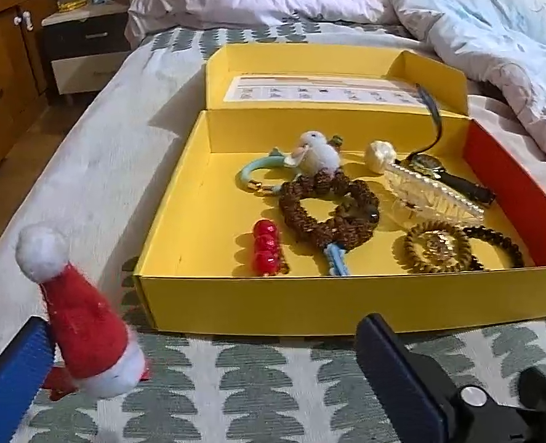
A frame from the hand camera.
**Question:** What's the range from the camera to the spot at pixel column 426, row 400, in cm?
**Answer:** about 7.5 cm

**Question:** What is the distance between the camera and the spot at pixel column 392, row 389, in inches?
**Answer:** about 3.6 in

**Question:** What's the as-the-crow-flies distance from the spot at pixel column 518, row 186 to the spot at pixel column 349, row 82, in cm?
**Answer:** about 30.9 cm

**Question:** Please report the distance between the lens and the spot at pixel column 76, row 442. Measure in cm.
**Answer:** about 17.6 cm

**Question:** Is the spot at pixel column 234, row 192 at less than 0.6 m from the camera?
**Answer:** yep

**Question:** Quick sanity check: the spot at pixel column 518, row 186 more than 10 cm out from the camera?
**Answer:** yep

